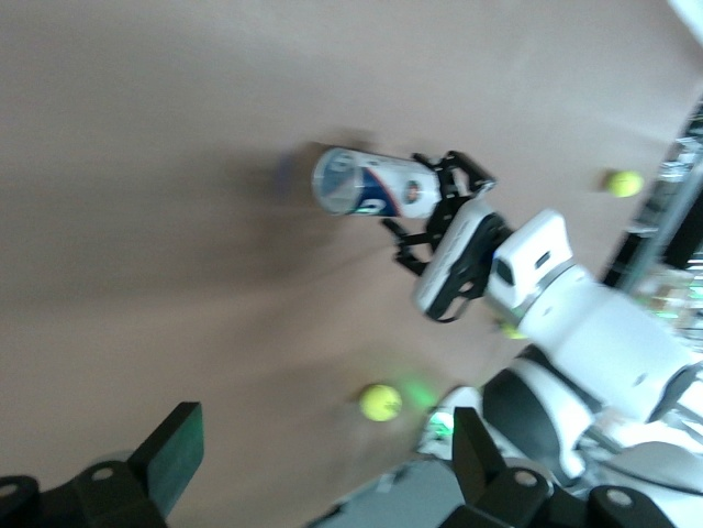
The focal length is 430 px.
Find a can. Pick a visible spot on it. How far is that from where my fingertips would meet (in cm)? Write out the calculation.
Where the fingertips would meet: at (328, 429), depth ≈ 16.4 cm
Can: at (363, 180), depth ≈ 47.1 cm
Forward = object depth - fingertip depth = 47.1 - 16.4 = 30.7 cm
Right of the fingertips ≈ 1.9 cm
Down from the fingertips ≈ -15.9 cm
Straight-line distance = √(forward² + right² + down²) = √(30.7² + 1.9² + (-15.9)²) = 34.6 cm
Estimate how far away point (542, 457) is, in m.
0.411
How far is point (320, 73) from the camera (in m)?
0.450
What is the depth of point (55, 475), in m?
0.478
